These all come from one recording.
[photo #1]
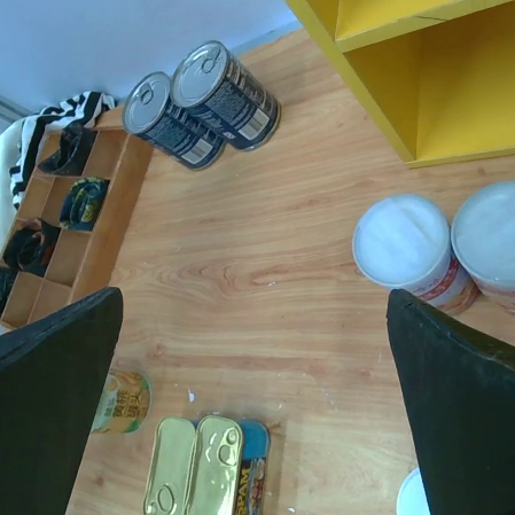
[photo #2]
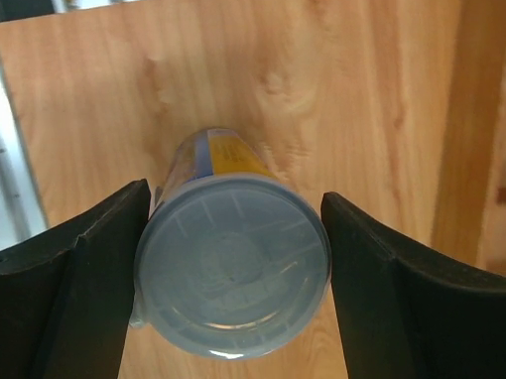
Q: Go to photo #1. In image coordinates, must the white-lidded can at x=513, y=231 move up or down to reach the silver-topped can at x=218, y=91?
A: up
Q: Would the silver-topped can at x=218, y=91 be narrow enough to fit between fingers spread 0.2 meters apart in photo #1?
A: yes
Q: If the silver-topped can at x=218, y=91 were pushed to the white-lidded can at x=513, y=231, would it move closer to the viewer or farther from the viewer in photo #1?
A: closer
